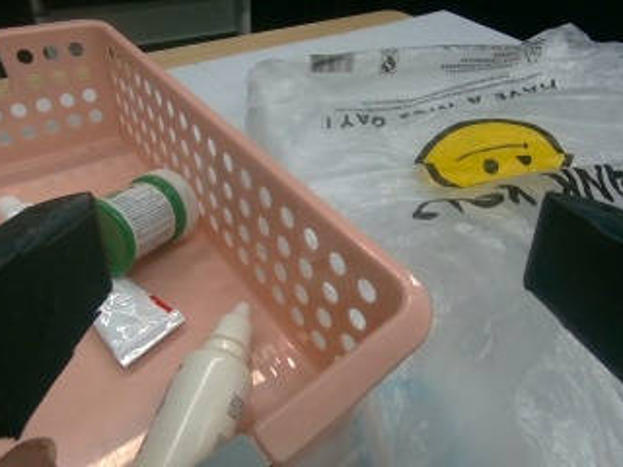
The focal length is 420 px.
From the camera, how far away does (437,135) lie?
13.66 inches

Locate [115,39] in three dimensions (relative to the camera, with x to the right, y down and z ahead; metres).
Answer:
(-0.120, -0.119, 0.254)

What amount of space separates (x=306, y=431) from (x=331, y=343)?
0.256ft

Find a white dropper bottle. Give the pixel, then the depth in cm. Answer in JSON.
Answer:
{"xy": [205, 399], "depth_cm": 15.0}

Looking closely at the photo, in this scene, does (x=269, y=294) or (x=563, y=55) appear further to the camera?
(x=563, y=55)

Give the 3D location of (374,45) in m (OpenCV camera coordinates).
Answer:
(0.076, -0.226, 0.511)

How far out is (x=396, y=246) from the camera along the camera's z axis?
0.260m

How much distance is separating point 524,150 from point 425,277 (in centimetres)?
16.1

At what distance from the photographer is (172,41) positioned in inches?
64.84

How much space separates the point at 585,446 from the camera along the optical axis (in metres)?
0.183

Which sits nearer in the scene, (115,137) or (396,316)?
(396,316)

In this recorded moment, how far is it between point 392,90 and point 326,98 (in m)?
0.063

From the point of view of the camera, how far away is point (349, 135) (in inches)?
13.45

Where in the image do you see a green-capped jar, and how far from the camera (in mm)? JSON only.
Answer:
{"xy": [145, 215], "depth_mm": 201}

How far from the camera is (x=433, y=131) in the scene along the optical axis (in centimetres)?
35.0

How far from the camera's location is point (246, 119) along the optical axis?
0.355 m

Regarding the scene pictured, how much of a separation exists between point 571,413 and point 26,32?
0.359 metres

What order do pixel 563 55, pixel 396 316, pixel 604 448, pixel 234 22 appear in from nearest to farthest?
pixel 396 316 < pixel 604 448 < pixel 563 55 < pixel 234 22

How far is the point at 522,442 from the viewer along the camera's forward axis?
181 mm
